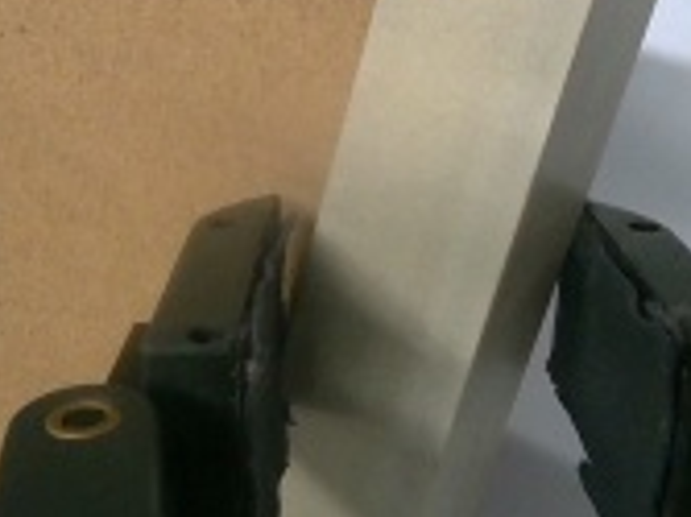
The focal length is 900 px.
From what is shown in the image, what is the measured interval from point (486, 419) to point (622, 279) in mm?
22

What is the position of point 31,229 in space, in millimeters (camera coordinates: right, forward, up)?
(-57, 161, 5)

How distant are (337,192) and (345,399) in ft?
0.073

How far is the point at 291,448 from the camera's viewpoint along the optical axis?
104mm

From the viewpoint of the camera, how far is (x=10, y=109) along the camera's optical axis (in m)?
0.162

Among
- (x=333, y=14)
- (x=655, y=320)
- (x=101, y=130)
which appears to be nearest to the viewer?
(x=655, y=320)

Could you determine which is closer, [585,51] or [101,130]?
[585,51]

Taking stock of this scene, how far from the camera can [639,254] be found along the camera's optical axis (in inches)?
3.46

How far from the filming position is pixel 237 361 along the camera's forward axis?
0.074 metres

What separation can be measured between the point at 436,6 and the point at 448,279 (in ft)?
0.090

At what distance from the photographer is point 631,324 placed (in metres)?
0.083

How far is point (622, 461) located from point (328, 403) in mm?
31

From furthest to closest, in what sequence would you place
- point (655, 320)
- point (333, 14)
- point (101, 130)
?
point (101, 130)
point (333, 14)
point (655, 320)

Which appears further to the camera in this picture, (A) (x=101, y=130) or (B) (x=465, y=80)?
(A) (x=101, y=130)

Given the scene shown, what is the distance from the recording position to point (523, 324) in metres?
0.096

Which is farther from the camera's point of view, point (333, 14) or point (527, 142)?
point (333, 14)

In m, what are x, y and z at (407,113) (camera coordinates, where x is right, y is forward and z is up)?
(0.006, 0.092, 0.015)

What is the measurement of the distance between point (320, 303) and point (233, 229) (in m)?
0.013

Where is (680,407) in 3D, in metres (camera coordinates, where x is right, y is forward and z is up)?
(0.028, 0.075, -0.012)

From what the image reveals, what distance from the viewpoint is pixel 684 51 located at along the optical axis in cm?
21.3

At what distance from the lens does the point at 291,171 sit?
0.375ft

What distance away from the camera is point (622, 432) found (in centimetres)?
8.5
